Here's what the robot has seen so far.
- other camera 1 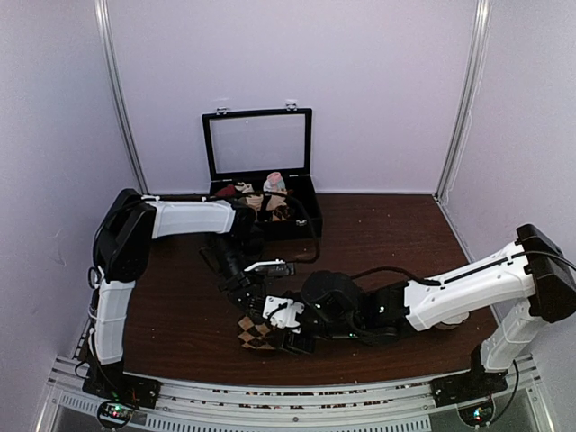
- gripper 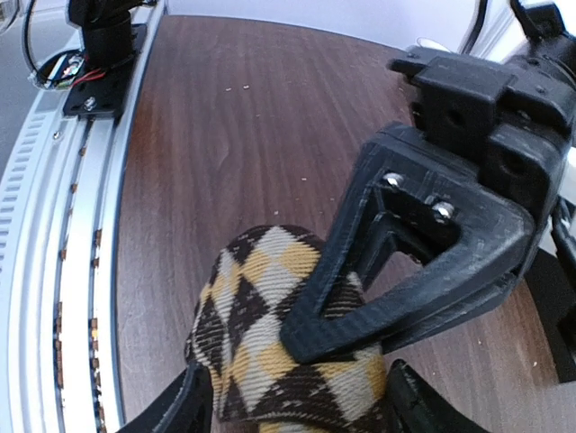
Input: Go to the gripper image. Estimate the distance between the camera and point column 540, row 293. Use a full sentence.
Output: From the lens, point column 540, row 293 is about 11.4 inches away.
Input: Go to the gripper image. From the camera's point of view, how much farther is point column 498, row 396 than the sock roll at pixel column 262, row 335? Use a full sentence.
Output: Relative to the sock roll at pixel column 262, row 335, point column 498, row 396 is further back by 5.3 inches.
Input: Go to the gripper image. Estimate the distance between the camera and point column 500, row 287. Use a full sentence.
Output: The distance between the lens and point column 500, row 287 is 3.1 inches.
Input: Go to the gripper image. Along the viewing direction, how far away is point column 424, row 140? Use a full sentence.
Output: In camera coordinates, point column 424, row 140 has a depth of 3.8 inches.
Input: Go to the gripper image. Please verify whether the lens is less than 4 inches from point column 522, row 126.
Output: yes
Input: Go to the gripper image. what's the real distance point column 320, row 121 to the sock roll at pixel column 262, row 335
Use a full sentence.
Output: The segment joining point column 320, row 121 and the sock roll at pixel column 262, row 335 has a length of 11.4 inches.
